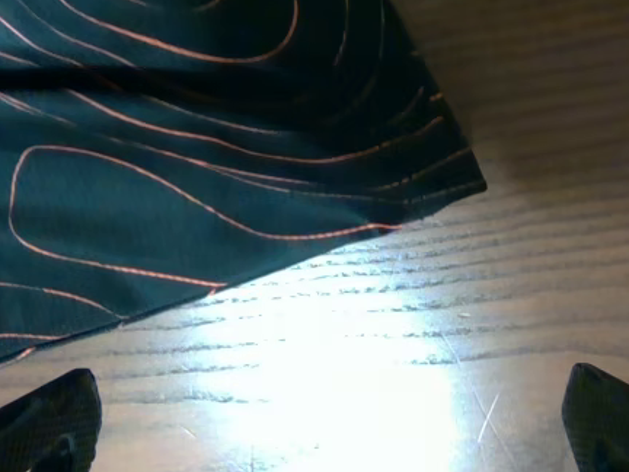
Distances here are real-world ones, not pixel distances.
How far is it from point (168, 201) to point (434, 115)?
0.081 m

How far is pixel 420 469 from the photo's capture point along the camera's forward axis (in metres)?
0.166

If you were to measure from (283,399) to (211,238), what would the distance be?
62mm

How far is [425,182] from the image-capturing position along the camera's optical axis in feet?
0.443

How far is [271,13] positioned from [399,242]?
7.3cm

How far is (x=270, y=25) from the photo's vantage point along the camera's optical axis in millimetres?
126

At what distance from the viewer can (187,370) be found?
0.530ft

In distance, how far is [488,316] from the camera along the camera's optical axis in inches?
5.77

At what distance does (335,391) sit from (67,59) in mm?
130

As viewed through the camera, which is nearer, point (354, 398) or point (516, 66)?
point (516, 66)

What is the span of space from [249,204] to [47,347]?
3.48 inches

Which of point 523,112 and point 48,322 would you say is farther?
point 48,322

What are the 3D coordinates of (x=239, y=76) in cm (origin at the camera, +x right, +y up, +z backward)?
(-2.0, 4.4, -13.0)

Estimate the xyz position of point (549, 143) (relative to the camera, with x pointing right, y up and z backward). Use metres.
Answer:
(0.066, 0.026, -0.130)

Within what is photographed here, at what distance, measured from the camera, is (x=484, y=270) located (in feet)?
0.467

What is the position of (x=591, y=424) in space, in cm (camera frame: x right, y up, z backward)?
(5.1, -3.5, -8.5)

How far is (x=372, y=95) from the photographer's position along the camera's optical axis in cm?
12.9

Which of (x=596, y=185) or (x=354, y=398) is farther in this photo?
(x=354, y=398)

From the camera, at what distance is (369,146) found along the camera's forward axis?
0.436 feet

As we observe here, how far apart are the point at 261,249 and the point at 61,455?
7.5 centimetres

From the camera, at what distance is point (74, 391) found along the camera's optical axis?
0.089 meters
